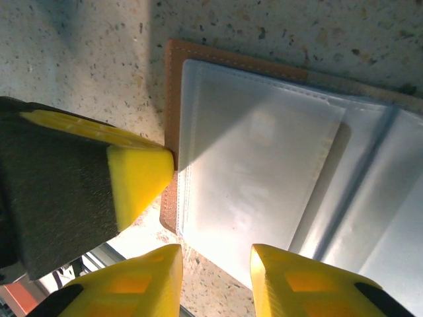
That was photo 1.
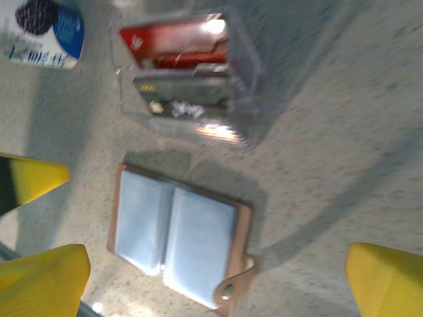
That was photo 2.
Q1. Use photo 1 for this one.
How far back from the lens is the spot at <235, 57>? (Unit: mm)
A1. Its depth is about 92 millimeters.

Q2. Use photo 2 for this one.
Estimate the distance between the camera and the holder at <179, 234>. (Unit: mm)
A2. It's about 234 millimeters away.

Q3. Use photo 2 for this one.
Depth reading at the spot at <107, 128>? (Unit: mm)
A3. Roughly 292 millimeters.

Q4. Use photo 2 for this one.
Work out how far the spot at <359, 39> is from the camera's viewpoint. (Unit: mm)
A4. Depth: 164 millimeters.

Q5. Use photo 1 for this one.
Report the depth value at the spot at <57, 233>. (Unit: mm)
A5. Approximately 91 millimeters.

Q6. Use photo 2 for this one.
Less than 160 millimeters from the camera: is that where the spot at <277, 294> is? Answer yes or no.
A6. No

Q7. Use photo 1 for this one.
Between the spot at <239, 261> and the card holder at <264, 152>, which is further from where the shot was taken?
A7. The spot at <239, 261> is further away.

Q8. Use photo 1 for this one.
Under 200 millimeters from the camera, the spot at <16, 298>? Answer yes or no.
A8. No

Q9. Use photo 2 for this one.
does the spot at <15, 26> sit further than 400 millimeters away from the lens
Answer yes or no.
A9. No

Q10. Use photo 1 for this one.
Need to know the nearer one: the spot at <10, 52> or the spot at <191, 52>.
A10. The spot at <191, 52> sits closer.

